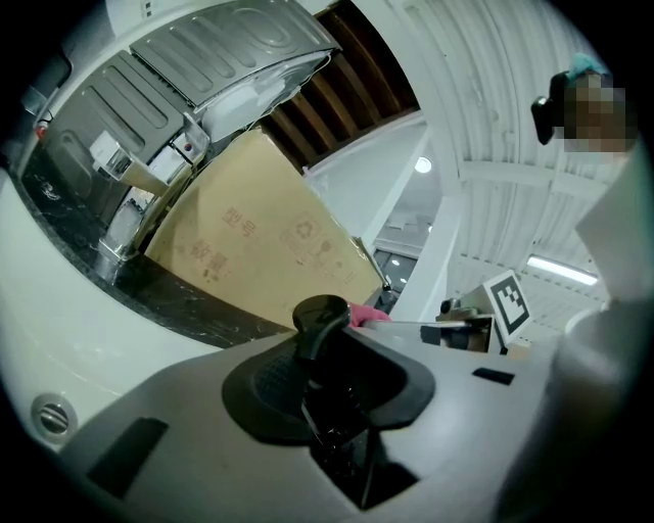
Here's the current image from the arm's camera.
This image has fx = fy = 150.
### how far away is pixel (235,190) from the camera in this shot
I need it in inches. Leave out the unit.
8.2

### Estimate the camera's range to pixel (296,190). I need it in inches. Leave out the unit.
10.0

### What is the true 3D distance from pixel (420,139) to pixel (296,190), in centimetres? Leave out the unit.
135.8

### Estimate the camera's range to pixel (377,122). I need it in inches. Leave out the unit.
48.0

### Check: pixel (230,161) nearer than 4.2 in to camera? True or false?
False.

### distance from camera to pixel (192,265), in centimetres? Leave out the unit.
20.5

